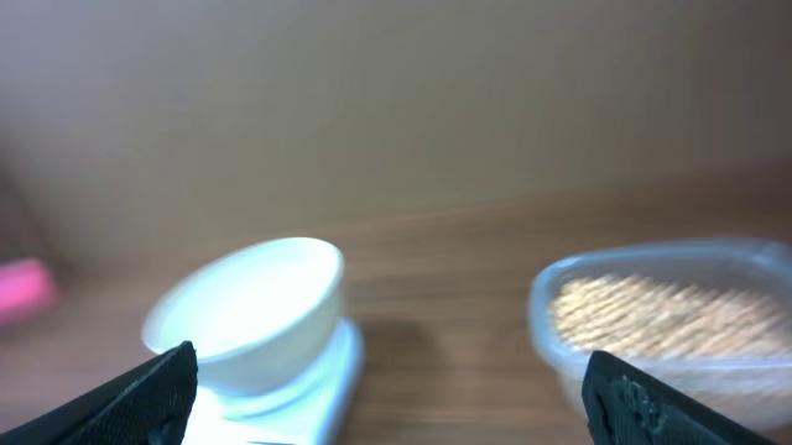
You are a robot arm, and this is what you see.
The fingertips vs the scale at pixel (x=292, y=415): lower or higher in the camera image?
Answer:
In the camera image, the fingertips appear higher than the scale at pixel (x=292, y=415).
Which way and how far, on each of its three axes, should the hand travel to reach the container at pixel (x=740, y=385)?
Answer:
Go 17.5 cm to the right, 8.7 cm down and 7.7 cm forward.
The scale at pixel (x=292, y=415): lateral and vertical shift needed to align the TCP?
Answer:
Shift 7.8 cm to the left and 19.5 cm down.
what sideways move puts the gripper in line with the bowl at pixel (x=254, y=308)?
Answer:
Probably 14.6 cm to the left.
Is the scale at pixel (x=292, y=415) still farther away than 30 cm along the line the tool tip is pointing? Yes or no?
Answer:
no
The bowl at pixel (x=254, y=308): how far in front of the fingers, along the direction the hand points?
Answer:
About 27.1 cm along the axis.
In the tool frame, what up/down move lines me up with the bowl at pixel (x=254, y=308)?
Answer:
The up/down offset of the bowl at pixel (x=254, y=308) from the tool axis, in gripper coordinates, is 18.6 cm down.
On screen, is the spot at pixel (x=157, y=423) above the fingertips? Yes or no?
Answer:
No.
